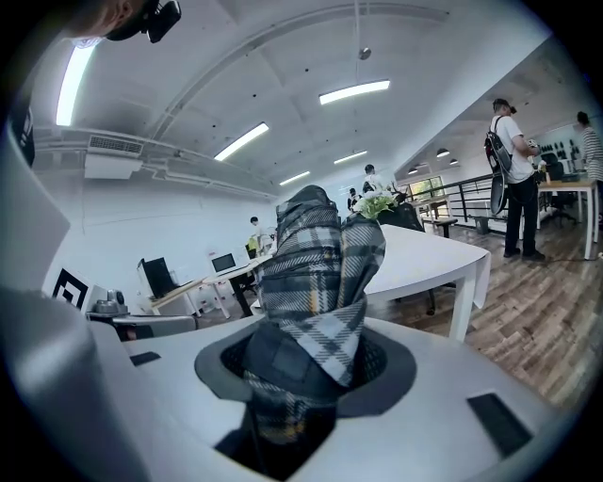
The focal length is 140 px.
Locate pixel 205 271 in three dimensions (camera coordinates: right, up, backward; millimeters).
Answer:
(-2326, -687, -2958)

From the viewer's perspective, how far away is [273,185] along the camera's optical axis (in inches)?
249.84

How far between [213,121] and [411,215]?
4.040 metres

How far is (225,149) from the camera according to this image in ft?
7.320

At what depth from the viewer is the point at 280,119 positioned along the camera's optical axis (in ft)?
9.794

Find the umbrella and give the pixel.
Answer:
[316,265]

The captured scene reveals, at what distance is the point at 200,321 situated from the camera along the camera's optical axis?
2084mm

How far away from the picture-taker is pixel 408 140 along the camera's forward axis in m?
3.353

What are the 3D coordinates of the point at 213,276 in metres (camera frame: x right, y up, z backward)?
(-1.143, -0.425, -1.599)

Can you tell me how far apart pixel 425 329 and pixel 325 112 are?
16.241ft

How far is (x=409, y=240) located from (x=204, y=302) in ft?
11.344

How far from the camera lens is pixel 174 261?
2.337 m

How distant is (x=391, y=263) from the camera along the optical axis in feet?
1.617

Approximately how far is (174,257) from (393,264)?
11.691ft

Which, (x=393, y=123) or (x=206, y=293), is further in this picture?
(x=393, y=123)

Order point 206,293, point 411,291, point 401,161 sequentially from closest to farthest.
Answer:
point 411,291 < point 206,293 < point 401,161

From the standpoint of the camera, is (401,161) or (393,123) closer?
(393,123)

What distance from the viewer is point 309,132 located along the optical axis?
12.863 ft
